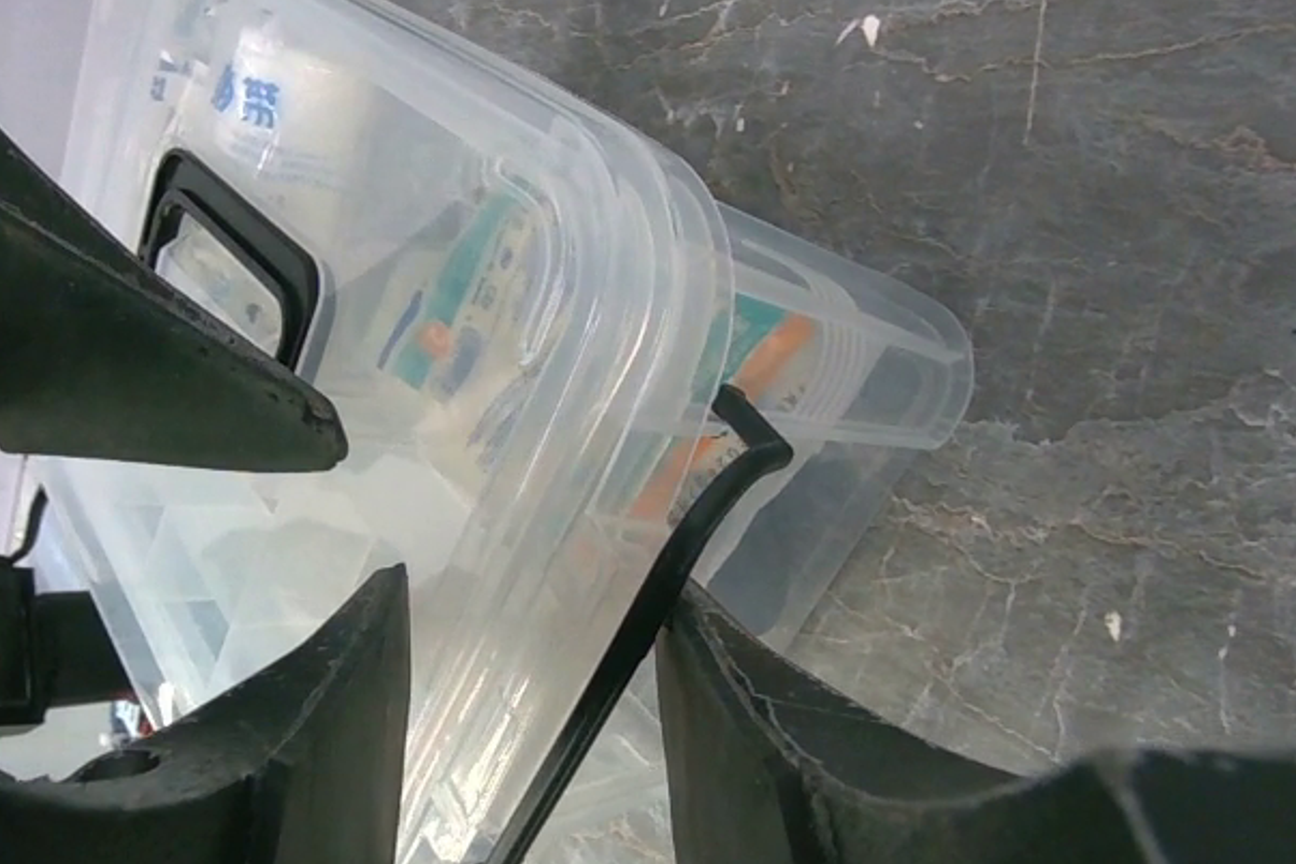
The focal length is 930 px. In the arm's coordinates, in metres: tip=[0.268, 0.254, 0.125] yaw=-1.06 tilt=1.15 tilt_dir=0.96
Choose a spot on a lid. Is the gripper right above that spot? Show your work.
Lid: at (428, 228)
Where the gripper would land: (537, 588)
Error right in the picture: about -0.010 m
Error up in the picture: about 0.058 m
Picture right, in the arm's axes = (cos(yaw), sin(yaw)) = (cos(-1.06), sin(-1.06)) = (0.489, -0.872)
Picture up, in the arm's axes = (-sin(yaw), cos(yaw)) = (0.872, 0.489)
Move = error right * picture right + error up * picture up = -0.010 * (0.489, -0.872) + 0.058 * (0.872, 0.489) = (0.046, 0.037) m
Goal = tip + move = (0.268, 0.254) + (0.046, 0.037) = (0.314, 0.291) m
Distance to move = sqrt(0.046^2 + 0.037^2) = 0.059 m
Lined up (within 0.02 m)? 0.059 >= 0.02, so no
